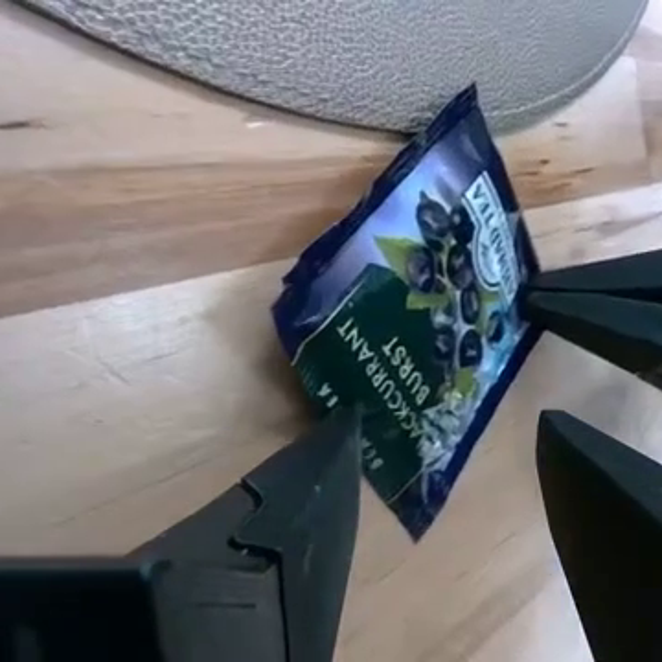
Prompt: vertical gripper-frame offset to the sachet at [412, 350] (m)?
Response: up: 0.011 m

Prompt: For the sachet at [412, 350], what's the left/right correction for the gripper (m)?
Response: left: 0.009 m

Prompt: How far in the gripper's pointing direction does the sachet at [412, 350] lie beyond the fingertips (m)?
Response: roughly 0.018 m

